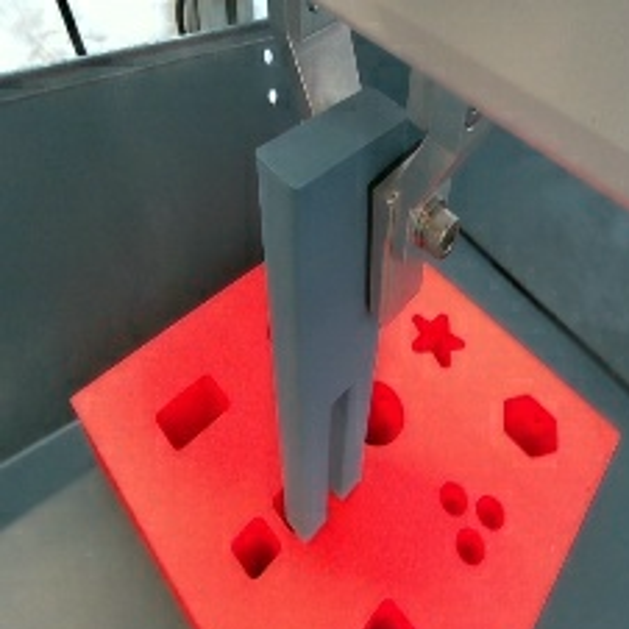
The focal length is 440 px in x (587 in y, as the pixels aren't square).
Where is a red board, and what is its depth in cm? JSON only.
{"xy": [480, 480], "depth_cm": 23.8}
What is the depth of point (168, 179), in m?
0.272
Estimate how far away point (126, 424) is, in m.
0.229
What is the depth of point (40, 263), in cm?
24.0
